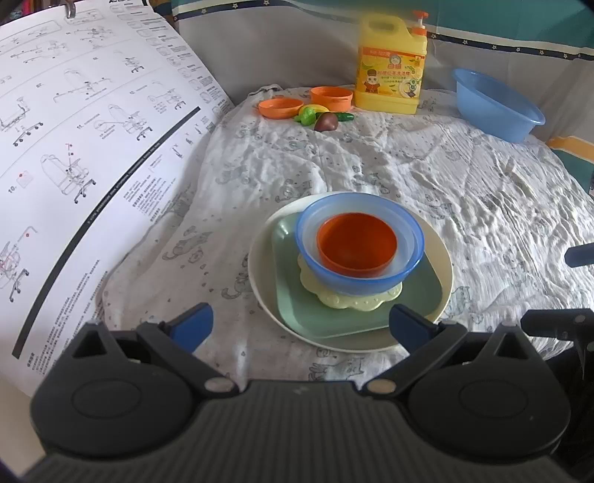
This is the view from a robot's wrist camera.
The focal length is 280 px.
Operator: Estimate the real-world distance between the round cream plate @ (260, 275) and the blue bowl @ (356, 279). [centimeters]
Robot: approximately 9.0 centimeters
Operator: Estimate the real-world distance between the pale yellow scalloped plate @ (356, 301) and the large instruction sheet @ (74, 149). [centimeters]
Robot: approximately 38.5 centimeters
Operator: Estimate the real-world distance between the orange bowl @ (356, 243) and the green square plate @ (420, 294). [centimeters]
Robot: approximately 7.2 centimeters
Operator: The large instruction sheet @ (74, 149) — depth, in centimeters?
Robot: approximately 26.0 centimeters
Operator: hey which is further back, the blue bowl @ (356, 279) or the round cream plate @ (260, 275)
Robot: the round cream plate
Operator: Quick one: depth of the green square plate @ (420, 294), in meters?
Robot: approximately 0.221 meters
